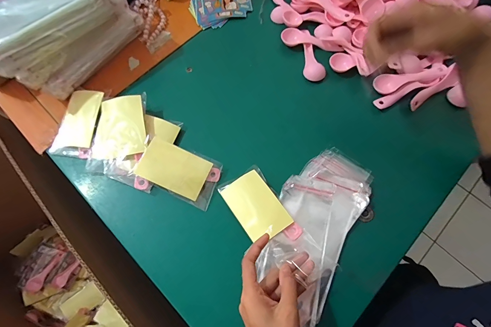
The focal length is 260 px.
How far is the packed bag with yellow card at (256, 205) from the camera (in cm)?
35.4
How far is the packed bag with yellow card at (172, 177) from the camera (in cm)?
36.9
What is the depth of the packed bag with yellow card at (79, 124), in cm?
40.8
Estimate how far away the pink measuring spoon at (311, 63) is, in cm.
45.3
